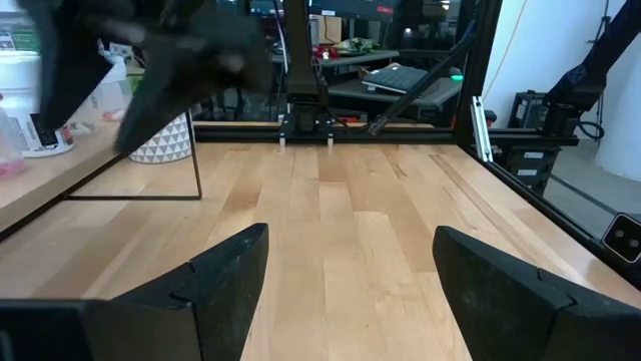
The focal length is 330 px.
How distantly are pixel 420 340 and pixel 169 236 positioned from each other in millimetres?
323

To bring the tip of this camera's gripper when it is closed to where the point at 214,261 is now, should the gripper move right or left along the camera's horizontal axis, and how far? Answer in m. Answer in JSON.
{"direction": "left", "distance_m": 0.035}

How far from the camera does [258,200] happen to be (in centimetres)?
51.6

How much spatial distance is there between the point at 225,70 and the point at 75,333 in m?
0.19

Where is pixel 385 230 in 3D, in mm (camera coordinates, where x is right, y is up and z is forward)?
(85, -64, 446)

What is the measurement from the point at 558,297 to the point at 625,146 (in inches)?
147.08

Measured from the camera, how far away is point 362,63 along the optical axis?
1.22 metres

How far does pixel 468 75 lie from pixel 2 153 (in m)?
0.78

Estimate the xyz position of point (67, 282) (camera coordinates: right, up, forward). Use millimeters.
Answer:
(-269, -104, 338)

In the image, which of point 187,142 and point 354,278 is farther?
point 187,142

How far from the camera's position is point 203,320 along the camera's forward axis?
6.2 cm

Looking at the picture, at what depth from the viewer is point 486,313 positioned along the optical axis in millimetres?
77

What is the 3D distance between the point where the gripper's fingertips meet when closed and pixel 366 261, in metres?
0.28

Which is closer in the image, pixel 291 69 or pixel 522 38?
pixel 291 69

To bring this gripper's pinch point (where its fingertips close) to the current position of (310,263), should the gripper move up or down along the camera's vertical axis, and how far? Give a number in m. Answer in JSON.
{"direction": "down", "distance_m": 0.073}

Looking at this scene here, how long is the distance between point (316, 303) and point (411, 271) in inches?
4.64

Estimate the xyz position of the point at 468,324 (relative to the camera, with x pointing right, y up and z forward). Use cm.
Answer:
(3.8, -3.7, 8.5)

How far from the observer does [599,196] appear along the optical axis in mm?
2550

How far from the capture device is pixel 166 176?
0.59m

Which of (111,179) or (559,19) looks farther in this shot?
(559,19)

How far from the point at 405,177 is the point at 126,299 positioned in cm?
58.5

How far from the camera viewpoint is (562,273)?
0.37 metres

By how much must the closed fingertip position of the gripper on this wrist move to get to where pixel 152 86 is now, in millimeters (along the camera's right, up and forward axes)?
(-119, 81, 96)

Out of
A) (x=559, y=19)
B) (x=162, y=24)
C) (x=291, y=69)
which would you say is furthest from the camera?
(x=559, y=19)

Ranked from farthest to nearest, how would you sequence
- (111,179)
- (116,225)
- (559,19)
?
(559,19), (111,179), (116,225)

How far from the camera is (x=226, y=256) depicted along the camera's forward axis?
0.08 metres

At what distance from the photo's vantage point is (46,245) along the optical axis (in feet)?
1.30
